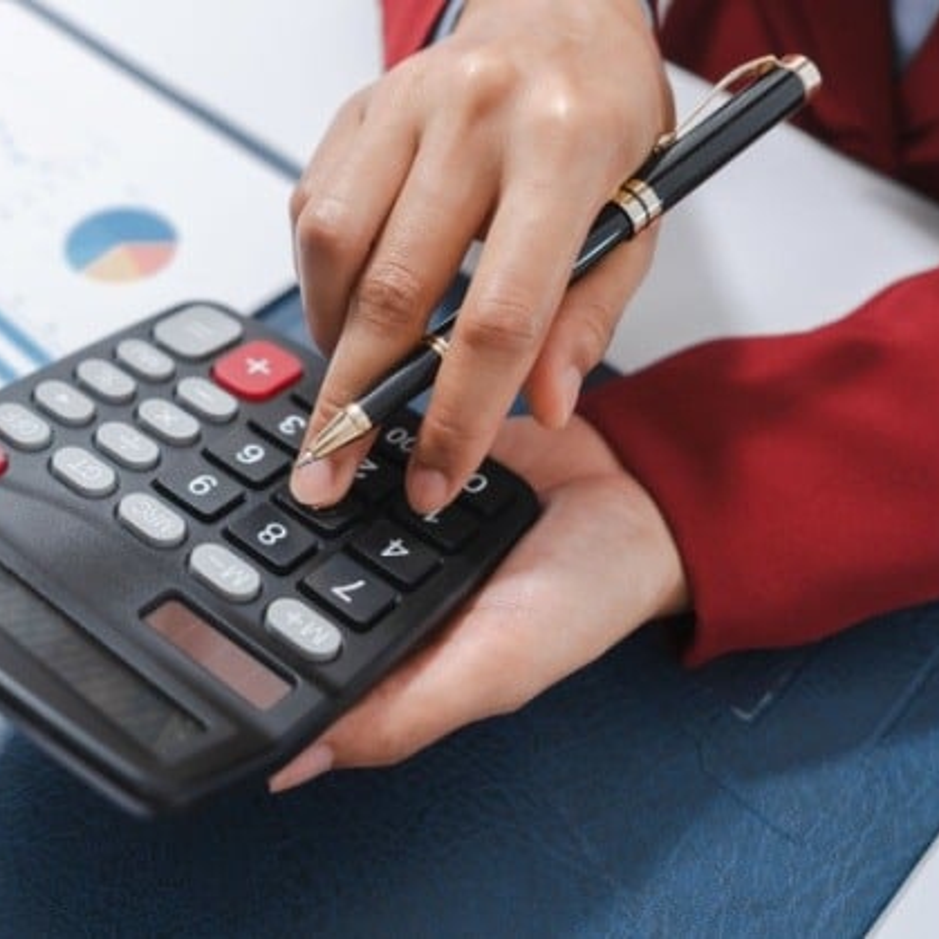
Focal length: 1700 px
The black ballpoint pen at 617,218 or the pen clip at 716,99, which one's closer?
Of the pen clip at 716,99 and the black ballpoint pen at 617,218, the one in front from the camera's view is the black ballpoint pen.
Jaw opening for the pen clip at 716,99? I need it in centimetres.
The width of the pen clip at 716,99 is 0.4 centimetres.
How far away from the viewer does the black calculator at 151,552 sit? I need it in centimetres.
The camera sees the black calculator at 151,552 at a depth of 31.3 centimetres.
